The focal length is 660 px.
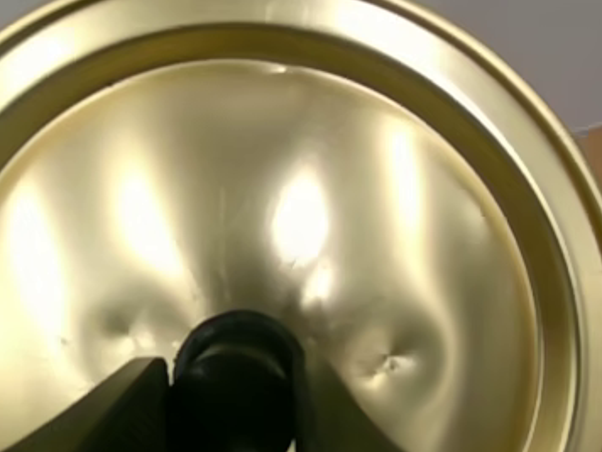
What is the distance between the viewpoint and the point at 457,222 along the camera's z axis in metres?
0.171

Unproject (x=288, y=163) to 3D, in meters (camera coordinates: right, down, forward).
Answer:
(-0.003, -0.016, 0.171)

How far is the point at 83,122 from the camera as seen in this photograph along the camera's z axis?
17.0 cm

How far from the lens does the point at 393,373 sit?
0.552 ft

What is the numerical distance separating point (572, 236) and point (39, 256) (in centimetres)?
13.4

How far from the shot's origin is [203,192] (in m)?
0.169

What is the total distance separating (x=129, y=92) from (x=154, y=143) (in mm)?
15

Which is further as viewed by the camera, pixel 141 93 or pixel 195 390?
pixel 141 93

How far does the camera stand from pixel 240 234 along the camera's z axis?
0.169 m

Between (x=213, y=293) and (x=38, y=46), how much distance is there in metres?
0.075

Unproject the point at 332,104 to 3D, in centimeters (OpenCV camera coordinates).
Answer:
(0.8, -3.2, 17.1)

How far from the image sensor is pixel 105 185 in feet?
0.553

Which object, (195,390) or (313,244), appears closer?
(195,390)

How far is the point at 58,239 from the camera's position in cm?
16.8

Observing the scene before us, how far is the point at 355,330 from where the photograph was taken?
6.64 inches

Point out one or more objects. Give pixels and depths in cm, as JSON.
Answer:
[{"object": "lid", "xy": [239, 217], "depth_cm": 17.0}]
